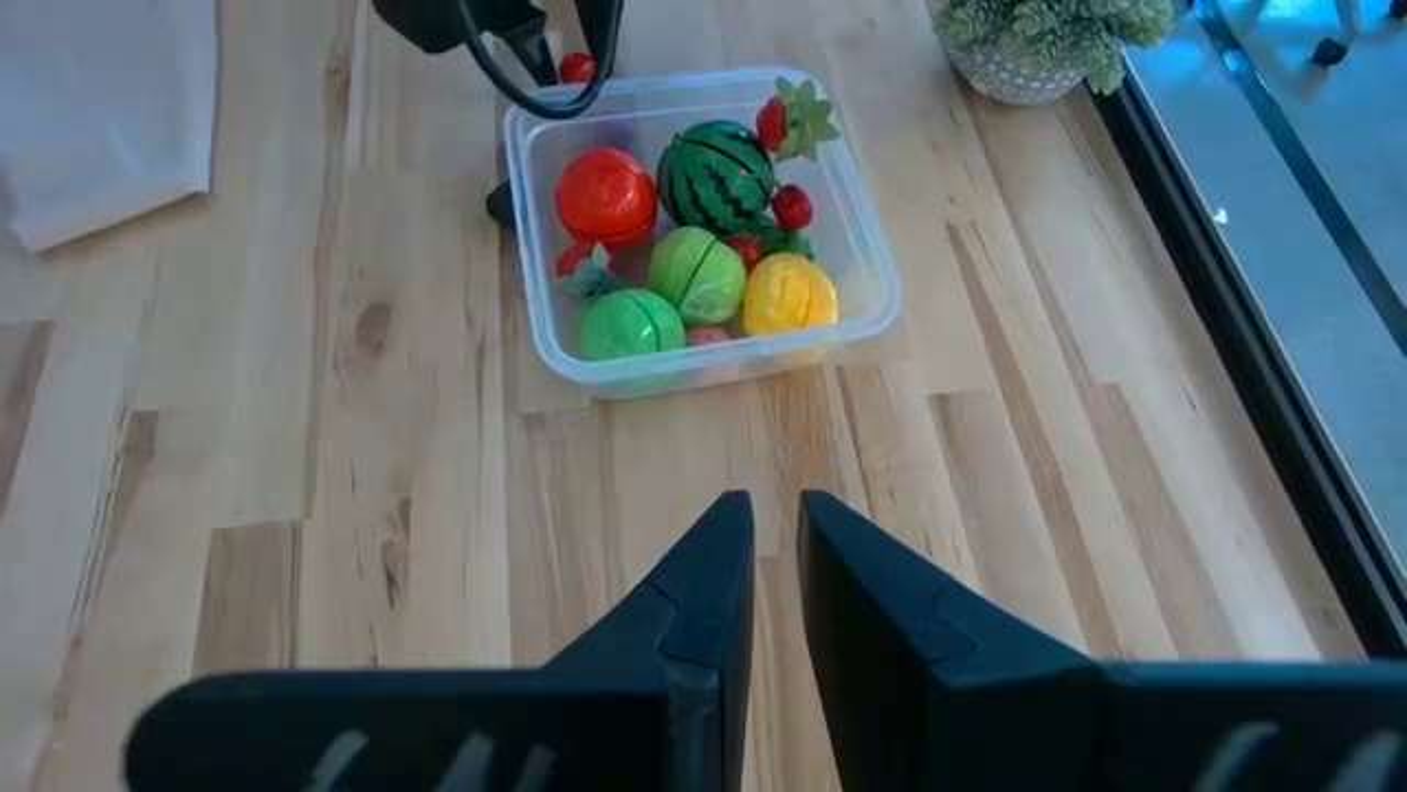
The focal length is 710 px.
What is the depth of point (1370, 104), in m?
2.116
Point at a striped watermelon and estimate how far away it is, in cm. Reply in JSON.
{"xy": [719, 170], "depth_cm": 38.0}
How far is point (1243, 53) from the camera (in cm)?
217.4
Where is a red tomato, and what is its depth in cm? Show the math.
Pixel: (605, 196)
Opposite edges: (557, 196), (656, 196)
Size in pixels = 656 - 557 = 99 px
True size ≈ 5.7 cm
Distance from the camera = focal length × true size / size in pixels = 710 × 5.7 / 99 = 40.9 cm
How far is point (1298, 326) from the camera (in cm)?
171.6
